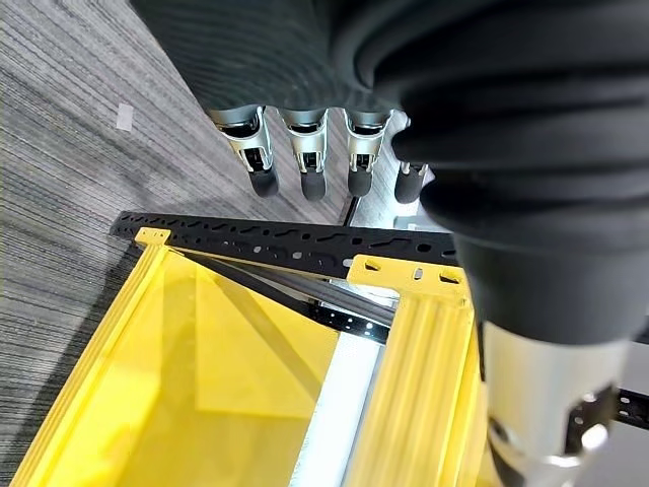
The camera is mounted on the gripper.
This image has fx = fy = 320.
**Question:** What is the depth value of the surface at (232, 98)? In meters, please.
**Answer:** 0.088 m

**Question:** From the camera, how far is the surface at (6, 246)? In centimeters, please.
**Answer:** 41.3 cm

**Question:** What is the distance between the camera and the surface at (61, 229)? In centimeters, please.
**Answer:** 45.4 cm

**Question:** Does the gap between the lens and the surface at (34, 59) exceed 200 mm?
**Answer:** yes

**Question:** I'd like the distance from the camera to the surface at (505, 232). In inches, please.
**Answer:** 2.0 in

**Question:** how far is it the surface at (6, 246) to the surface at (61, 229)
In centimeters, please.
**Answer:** 6.2 cm

